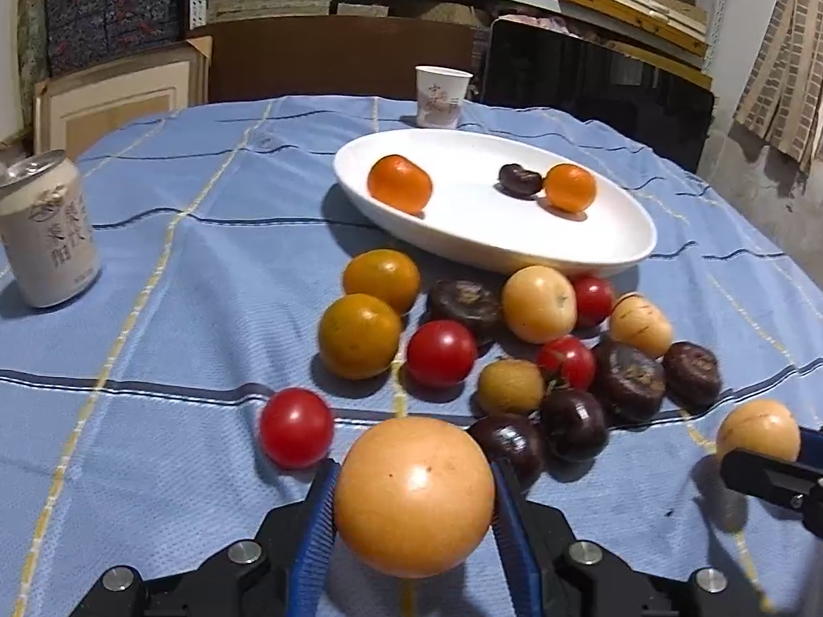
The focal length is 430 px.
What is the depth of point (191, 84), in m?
0.962
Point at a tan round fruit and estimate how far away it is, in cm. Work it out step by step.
Pixel: (413, 496)
Edge pixels: (338, 478), (491, 516)
Size in pixels = √((491 - 338)² + (516 - 478)²) = 158 px
Real size ≈ 3.8 cm
Distance from the camera = focal length · real size / size in pixels = 430 · 3.8 / 158 = 10.3 cm
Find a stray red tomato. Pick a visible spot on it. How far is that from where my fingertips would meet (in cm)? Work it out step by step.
Where the fingertips would meet: at (412, 477), depth ≈ 13.1 cm
Stray red tomato: at (296, 423), depth ≈ 14.8 cm
Ahead = object depth - fingertip depth = 14.8 - 13.1 = 1.7 cm
Right of the fingertips ≈ -4.1 cm
Down from the fingertips ≈ -1.4 cm
Total distance = √(ahead² + right² + down²) = √(1.7² + (-4.1)² + (-1.4)²) = 4.7 cm
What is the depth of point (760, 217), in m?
1.198
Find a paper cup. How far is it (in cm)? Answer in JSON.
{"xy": [441, 89], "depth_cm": 46.4}
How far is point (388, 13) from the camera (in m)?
1.051
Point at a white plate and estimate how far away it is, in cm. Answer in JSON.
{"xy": [468, 200], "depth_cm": 33.3}
